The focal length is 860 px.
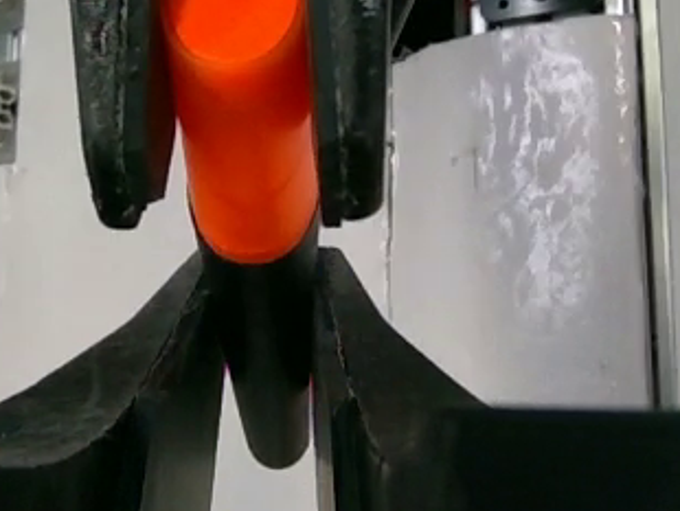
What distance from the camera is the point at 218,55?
3.46 inches

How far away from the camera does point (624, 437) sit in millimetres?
35

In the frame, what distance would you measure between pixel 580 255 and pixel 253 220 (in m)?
0.38

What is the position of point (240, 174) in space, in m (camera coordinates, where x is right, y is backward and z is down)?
(-0.012, -0.102, -0.010)

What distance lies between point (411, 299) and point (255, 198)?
415 millimetres

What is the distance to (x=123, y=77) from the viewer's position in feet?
0.29

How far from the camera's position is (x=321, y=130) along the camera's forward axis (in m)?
0.09

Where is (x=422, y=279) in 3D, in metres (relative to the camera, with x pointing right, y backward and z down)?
(0.047, -0.512, 0.013)

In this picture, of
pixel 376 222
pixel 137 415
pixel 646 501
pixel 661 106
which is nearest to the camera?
pixel 646 501

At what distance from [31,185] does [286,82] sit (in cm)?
65.7

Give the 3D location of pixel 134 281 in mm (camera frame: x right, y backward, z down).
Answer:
(-151, -633, 19)

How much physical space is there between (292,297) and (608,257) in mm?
361

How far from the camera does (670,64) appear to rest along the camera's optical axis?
0.45 metres

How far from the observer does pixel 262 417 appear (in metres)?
0.15

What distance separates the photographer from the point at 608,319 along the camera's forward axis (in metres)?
0.45

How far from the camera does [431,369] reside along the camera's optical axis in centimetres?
9.3

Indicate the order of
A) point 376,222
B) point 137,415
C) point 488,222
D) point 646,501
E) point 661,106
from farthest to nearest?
point 376,222 → point 488,222 → point 661,106 → point 137,415 → point 646,501

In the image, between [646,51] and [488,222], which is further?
[488,222]

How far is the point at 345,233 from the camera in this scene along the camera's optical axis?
545 mm

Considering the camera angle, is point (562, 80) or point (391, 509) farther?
point (562, 80)

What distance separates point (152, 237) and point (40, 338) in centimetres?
14.0

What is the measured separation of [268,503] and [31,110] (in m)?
0.38

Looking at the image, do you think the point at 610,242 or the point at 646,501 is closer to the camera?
the point at 646,501
